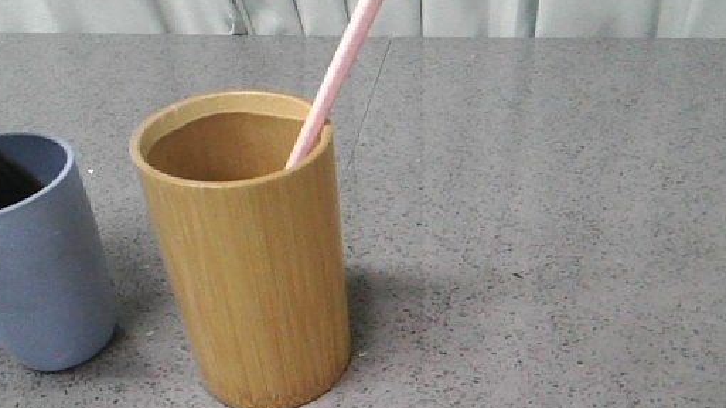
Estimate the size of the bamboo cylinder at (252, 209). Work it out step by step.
Real span ≈ 15.0 cm
Opposite edges: (216, 93), (311, 400)
Span in the image = √((311 - 216)² + (400 - 93)²) = 321 px
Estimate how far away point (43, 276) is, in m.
0.324
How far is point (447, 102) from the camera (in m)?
0.585
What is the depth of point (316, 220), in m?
0.287
